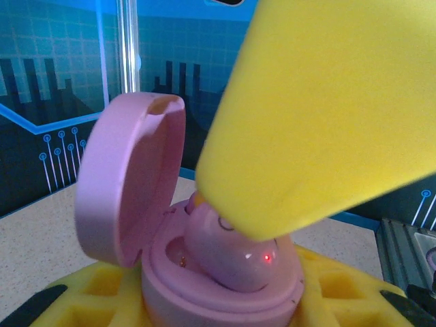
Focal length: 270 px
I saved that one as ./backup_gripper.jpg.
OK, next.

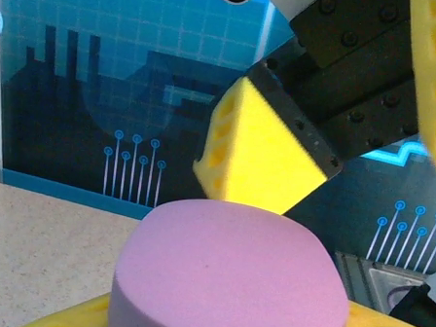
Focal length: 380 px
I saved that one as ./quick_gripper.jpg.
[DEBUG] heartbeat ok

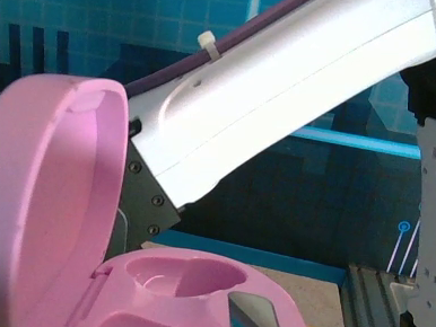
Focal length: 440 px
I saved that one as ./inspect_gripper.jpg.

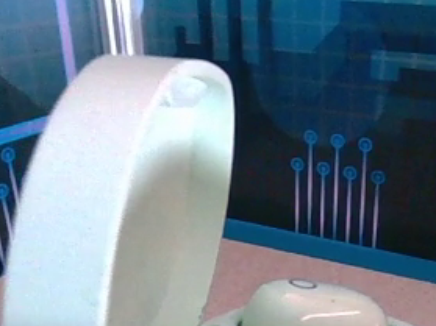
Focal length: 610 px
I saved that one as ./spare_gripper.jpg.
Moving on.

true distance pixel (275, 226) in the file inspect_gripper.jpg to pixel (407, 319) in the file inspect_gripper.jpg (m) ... 0.343
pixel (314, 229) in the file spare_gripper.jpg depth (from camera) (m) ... 0.800
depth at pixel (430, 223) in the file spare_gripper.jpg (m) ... 0.703
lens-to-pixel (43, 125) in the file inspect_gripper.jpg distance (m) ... 0.059
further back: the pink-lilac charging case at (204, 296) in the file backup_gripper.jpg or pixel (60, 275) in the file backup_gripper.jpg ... pixel (60, 275) in the file backup_gripper.jpg
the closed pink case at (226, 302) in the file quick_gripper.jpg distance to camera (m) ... 0.052
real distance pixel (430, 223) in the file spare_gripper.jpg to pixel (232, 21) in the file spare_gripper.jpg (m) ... 0.350
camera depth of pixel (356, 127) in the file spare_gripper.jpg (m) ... 0.722
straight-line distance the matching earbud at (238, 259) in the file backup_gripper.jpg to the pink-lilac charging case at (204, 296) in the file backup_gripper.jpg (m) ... 0.009
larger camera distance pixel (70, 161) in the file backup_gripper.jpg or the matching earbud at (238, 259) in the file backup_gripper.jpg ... pixel (70, 161) in the file backup_gripper.jpg
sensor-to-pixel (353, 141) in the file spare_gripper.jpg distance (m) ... 0.730
